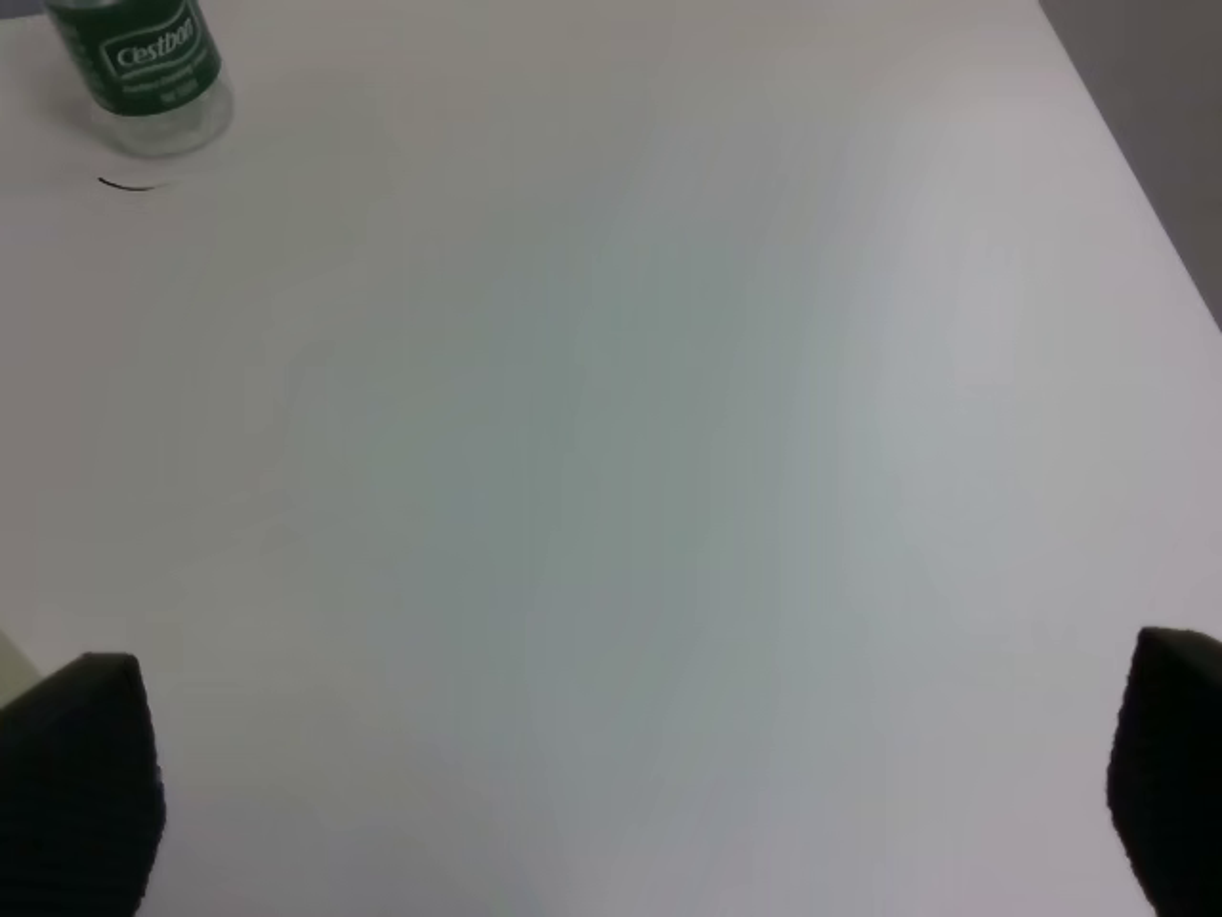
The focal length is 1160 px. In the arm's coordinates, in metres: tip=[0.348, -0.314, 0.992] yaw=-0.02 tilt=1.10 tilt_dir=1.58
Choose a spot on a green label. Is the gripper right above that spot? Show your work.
Green label: pixel (146, 56)
Going straight down, the gripper lands: below the picture
Error right in the picture ≈ -0.179 m
Error up in the picture ≈ 0.359 m
Picture right, in the arm's axes = (cos(yaw), sin(yaw)) = (cos(-0.02), sin(-0.02)) = (1.000, -0.020)
Picture up, in the arm's axes = (-sin(yaw), cos(yaw)) = (0.020, 1.000)
Move = error right × picture right + error up × picture up = -0.179 × (1.000, -0.020) + 0.359 × (0.020, 1.000) = (-0.172, 0.363) m
New position = tip + move = (0.348, -0.314) + (-0.172, 0.363) = (0.176, 0.049) m
Distance to move = √((-0.172)² + 0.363²) = 0.402 m
Lined up (within 0.02 m)? 0.402 ≥ 0.02, so no
